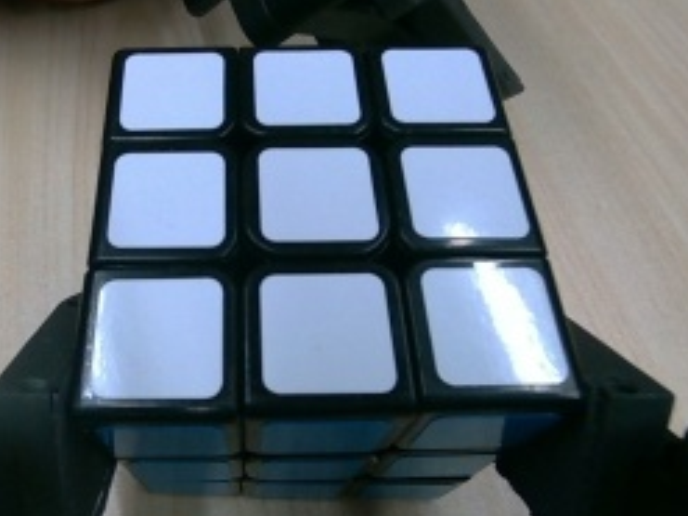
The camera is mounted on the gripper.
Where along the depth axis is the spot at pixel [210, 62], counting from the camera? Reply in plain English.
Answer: The depth is 78mm.
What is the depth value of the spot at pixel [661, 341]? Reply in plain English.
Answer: I'd estimate 141mm.
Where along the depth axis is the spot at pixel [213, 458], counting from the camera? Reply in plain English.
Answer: The spot at pixel [213, 458] sits about 72mm away.
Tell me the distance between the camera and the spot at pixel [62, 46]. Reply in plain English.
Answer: Maybe 162mm.
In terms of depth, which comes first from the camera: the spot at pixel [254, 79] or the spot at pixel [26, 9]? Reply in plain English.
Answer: The spot at pixel [254, 79] is nearer.
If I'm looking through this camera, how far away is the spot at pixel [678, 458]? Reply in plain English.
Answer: Estimated at 66mm.
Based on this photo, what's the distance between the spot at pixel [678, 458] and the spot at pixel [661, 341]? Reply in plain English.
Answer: Approximately 83mm.
